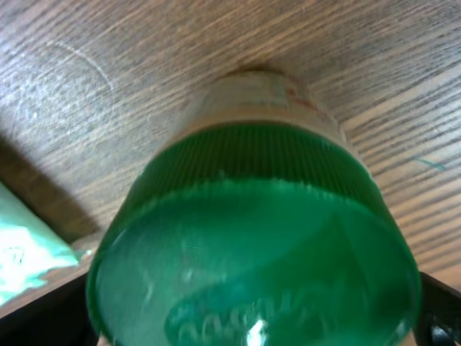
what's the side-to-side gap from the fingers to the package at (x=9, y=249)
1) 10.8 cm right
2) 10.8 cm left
2
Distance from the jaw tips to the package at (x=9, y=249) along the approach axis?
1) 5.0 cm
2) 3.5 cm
2
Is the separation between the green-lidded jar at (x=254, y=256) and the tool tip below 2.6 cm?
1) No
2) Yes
1
